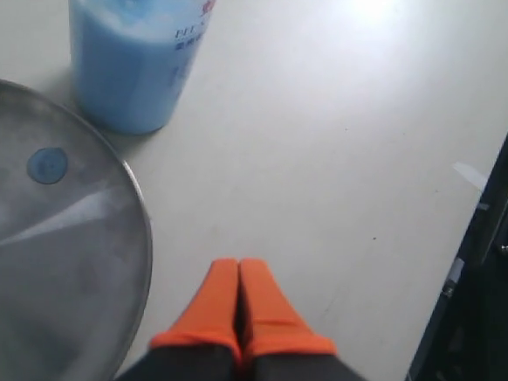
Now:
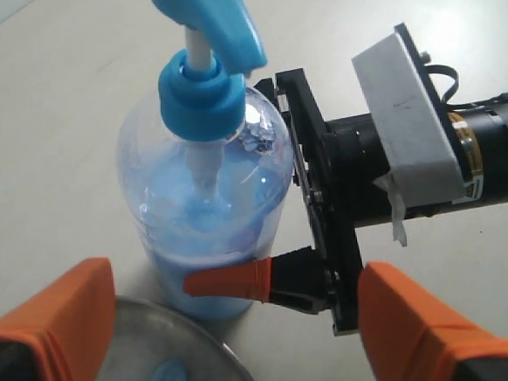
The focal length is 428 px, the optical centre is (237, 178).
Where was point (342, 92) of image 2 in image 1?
out of view
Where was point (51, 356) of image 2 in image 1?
on the gripper
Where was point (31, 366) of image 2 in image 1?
on the gripper
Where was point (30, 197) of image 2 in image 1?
out of view
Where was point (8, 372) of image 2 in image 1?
on the gripper
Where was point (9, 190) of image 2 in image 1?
out of view
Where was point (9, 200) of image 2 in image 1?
out of view
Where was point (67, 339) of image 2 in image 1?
on the gripper
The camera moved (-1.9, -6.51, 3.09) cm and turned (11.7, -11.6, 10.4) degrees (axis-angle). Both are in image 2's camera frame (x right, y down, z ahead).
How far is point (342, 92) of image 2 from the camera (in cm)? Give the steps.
In image 1: out of view, so can't triangulate
Estimated depth ~ 45.5 cm
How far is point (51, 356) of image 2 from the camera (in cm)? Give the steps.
In image 1: it moves with the camera, so can't triangulate
Estimated depth ~ 8.3 cm
